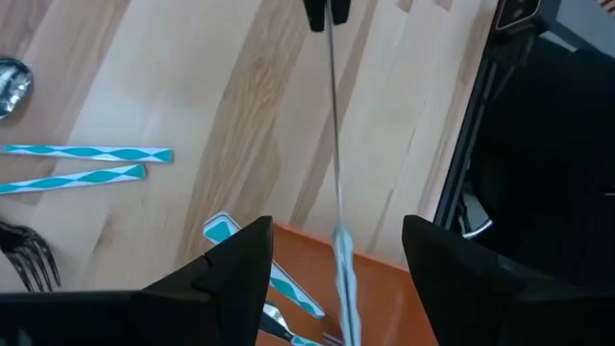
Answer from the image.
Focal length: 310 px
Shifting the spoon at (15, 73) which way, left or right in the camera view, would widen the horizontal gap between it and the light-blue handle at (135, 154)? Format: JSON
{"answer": "left"}
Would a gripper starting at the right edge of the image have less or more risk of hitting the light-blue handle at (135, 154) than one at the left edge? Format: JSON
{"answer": "less"}
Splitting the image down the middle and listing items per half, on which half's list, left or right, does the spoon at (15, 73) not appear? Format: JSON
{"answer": "right"}
